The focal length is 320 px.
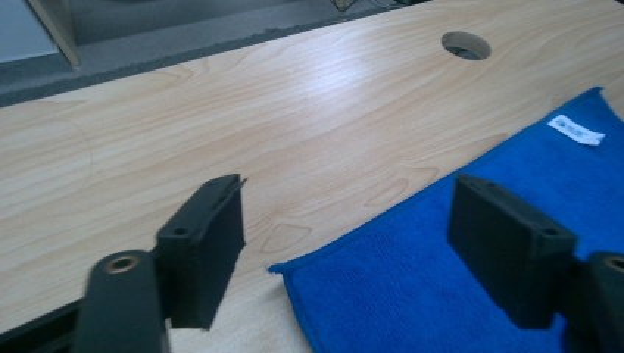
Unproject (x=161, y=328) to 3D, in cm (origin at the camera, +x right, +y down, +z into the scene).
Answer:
(-2.4, 2.4, 5.0)

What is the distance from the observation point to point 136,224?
0.600 feet

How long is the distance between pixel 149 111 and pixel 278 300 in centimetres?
17.0

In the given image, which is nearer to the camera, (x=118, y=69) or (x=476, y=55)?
(x=476, y=55)

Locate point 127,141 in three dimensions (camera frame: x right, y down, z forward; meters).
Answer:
(-0.126, -0.023, 0.218)

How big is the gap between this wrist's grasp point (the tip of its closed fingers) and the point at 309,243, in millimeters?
78

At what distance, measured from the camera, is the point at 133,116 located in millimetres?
232

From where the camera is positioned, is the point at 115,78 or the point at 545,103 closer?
the point at 545,103

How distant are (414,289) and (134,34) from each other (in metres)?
1.48

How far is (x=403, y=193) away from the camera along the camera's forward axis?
0.21 meters

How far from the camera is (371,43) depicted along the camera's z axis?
0.31 metres

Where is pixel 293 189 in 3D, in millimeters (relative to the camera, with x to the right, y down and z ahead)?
(-11, 8, 203)

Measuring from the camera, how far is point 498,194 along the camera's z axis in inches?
3.33

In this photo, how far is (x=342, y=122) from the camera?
0.790 feet

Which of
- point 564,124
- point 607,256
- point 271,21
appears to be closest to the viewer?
point 607,256

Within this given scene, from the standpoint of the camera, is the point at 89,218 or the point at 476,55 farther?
the point at 476,55

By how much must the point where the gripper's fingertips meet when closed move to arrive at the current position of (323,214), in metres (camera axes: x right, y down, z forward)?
(-0.003, 0.017, 0.082)

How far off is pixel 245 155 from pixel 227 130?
0.089ft

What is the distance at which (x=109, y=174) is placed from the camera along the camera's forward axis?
0.20m

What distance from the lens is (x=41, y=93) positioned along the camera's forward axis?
1.05m

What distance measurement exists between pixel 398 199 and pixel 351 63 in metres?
0.14

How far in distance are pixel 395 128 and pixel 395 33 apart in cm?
13.5

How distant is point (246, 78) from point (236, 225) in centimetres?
19.7

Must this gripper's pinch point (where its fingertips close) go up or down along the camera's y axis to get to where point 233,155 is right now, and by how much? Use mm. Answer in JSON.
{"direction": "up", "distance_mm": 21}

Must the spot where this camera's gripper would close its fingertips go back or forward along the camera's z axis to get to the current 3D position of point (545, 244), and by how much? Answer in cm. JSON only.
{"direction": "back", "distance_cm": 4.6}

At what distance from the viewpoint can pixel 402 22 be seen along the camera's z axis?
1.085 ft

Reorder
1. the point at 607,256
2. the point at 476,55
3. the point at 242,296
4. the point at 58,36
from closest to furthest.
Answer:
the point at 607,256, the point at 242,296, the point at 476,55, the point at 58,36
